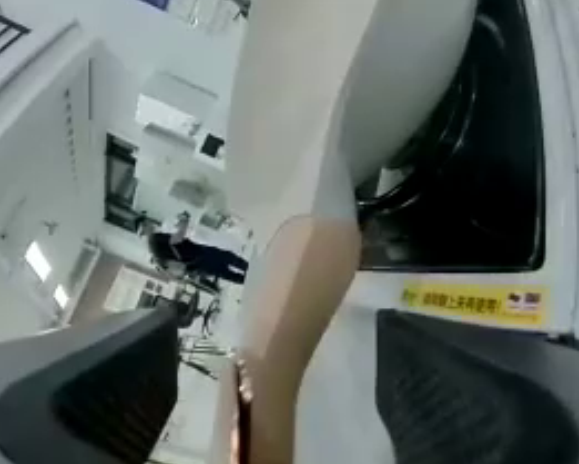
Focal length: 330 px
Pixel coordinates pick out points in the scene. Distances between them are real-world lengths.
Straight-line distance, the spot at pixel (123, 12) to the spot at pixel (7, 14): 145 cm.
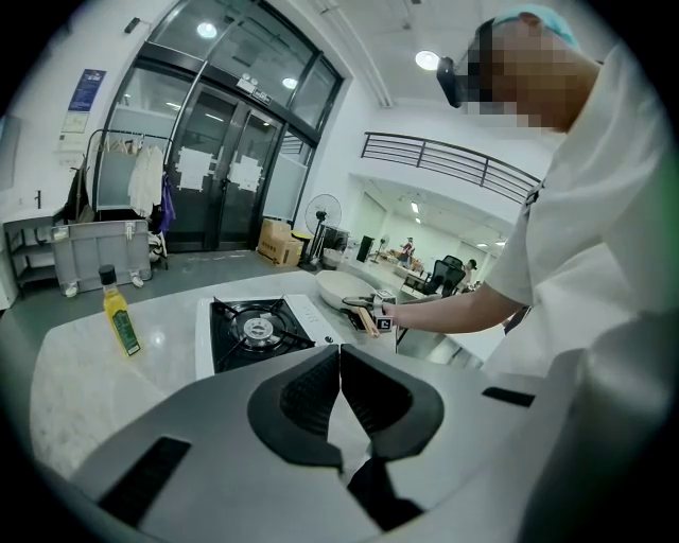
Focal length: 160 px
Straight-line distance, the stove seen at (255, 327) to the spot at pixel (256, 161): 295 cm.
